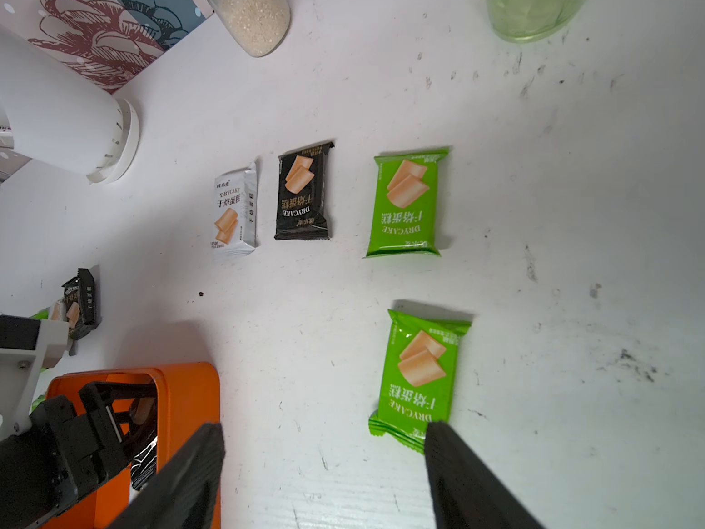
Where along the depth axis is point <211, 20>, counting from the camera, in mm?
367 mm
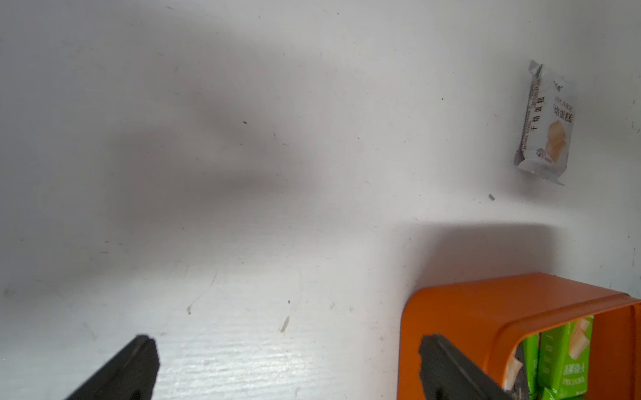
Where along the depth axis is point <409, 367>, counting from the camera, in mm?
192 mm
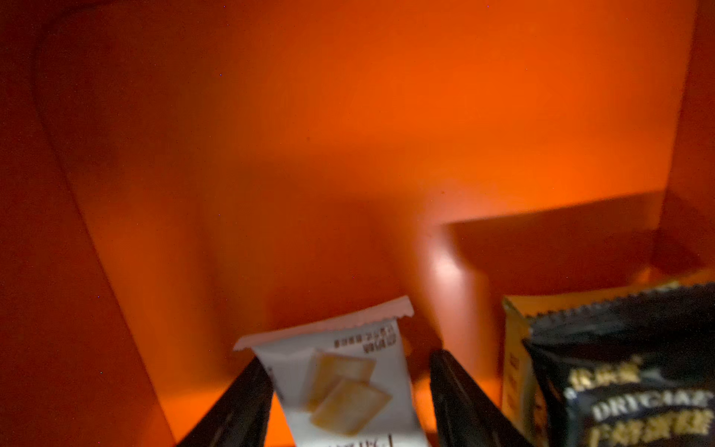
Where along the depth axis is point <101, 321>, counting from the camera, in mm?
81 mm
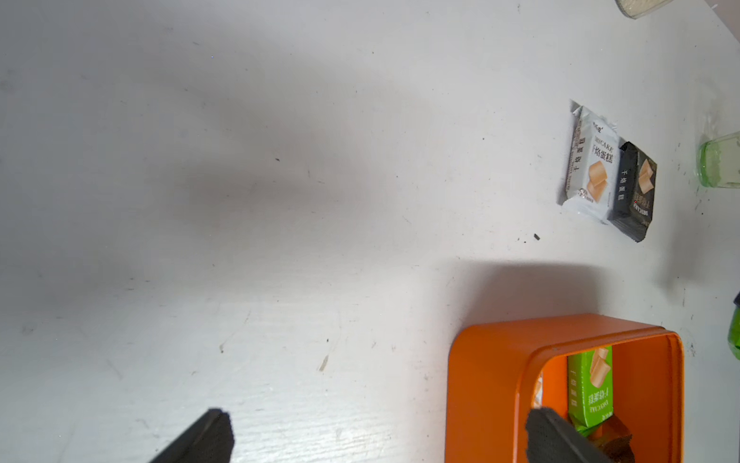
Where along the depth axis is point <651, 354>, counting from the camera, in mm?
238 mm
